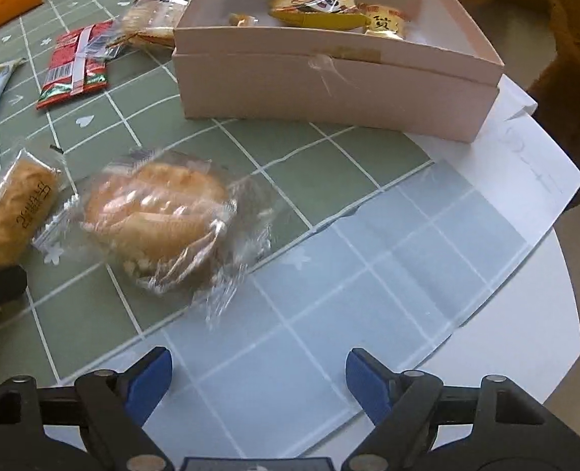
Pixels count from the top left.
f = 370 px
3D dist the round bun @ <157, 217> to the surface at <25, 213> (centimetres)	9
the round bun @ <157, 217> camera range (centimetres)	15
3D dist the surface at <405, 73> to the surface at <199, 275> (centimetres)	16
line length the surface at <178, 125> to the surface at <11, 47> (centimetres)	32
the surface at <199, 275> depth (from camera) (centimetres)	17
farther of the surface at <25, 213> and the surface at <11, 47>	surface at <11, 47>
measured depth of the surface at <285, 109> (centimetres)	23
